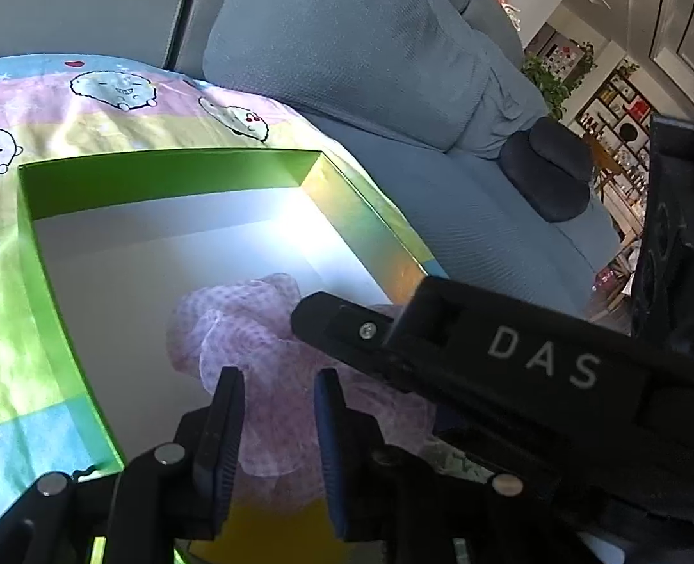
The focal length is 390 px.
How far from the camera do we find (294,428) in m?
0.12

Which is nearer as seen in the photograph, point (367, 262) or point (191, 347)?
point (191, 347)

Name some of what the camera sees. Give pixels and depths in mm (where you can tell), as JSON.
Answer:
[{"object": "lilac mesh scrunchie", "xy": [231, 324]}, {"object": "yellow block", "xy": [282, 554], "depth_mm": 133}, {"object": "green box", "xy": [50, 273]}]

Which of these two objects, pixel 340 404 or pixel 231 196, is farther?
pixel 231 196

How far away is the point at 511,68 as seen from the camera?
1032mm

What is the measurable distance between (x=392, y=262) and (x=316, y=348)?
0.459 ft

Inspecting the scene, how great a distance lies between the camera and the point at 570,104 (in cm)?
356.6

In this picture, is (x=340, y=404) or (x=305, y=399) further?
(x=305, y=399)

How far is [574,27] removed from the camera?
3.13m

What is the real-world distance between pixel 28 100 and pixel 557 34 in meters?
4.75

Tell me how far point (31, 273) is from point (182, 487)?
11.4cm

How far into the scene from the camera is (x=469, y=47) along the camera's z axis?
29.85 inches

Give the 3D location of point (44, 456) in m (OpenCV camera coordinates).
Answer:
(-0.126, 0.077, 0.119)

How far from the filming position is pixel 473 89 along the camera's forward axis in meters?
0.83

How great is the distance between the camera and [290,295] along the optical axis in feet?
0.50

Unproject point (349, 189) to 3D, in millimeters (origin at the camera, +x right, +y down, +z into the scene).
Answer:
(3, -62, 260)

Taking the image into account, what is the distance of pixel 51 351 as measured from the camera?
12.4cm

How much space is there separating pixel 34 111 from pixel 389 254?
324 millimetres
